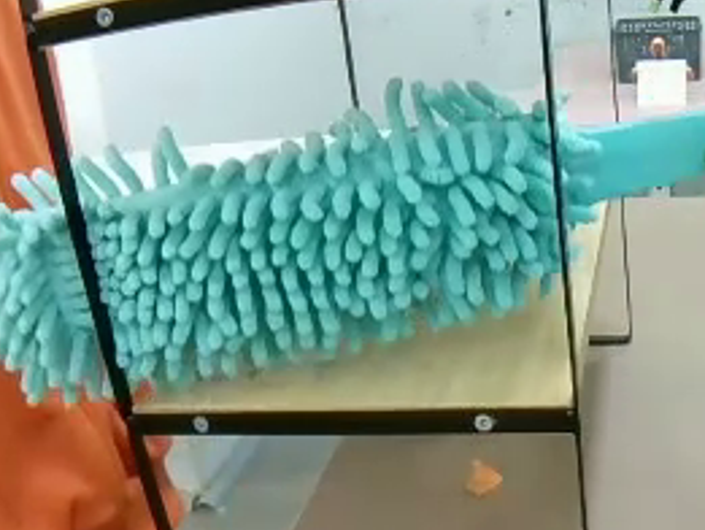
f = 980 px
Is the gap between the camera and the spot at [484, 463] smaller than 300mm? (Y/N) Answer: N
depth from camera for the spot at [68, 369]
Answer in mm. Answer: approximately 433mm
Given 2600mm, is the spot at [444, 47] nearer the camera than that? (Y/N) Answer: N
